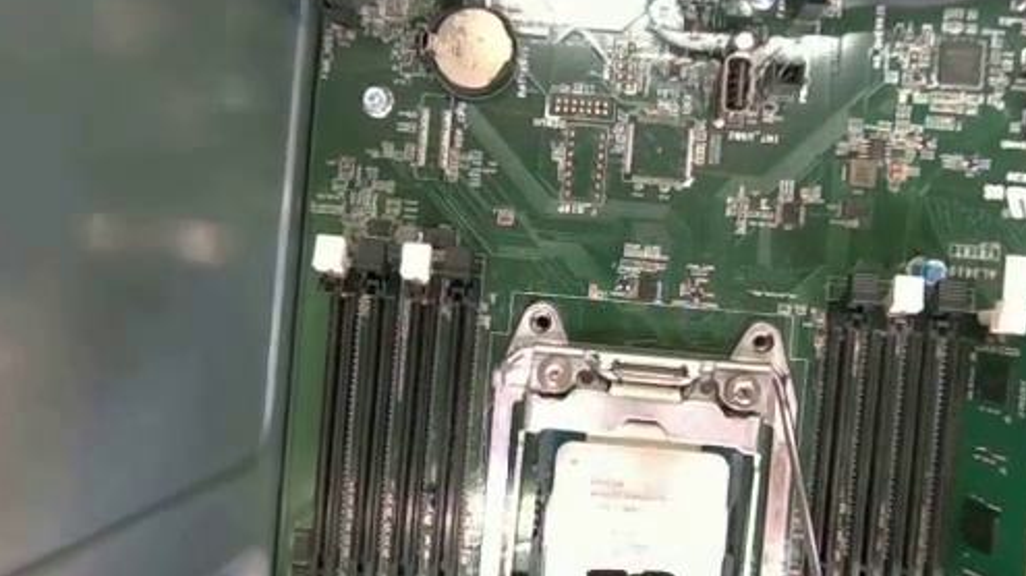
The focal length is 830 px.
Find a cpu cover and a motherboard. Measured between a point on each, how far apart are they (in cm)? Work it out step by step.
Cpu cover: pixel (633, 388), depth ≈ 20.2 cm
Motherboard: pixel (633, 156), depth ≈ 20.8 cm
Difference across the image ≈ 5.8 cm
Depth difference = 20.8 − 20.2 = 0.6 cm
Straight-line distance = √(difference across the image² + depth difference²) = √(5.8² + 0.6²) = 5.8 cm
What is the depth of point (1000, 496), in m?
0.183
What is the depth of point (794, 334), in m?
0.207
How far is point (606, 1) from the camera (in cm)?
20.8
